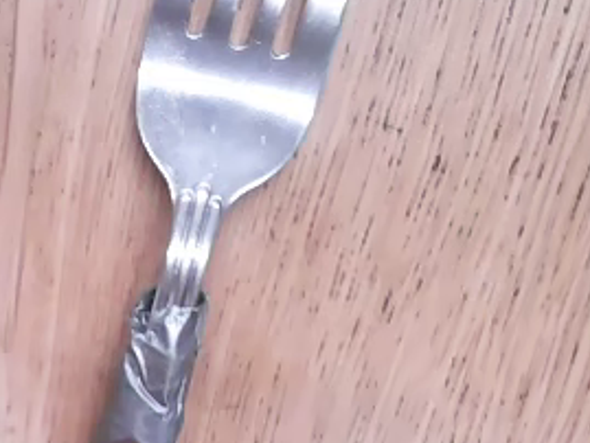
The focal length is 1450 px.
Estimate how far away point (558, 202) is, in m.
0.196
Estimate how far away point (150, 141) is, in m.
0.185
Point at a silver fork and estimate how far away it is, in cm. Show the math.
Position in the image: (224, 110)
Edges: (139, 67), (310, 116)
Size in the image = √((310 − 139)² + (116 − 67)²) = 178 px
Physical size ≈ 2.2 cm
Distance = focal length × physical size ÷ size in the image = 1450 × 2.2 ÷ 178 = 17.9 cm
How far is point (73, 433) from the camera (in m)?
0.213
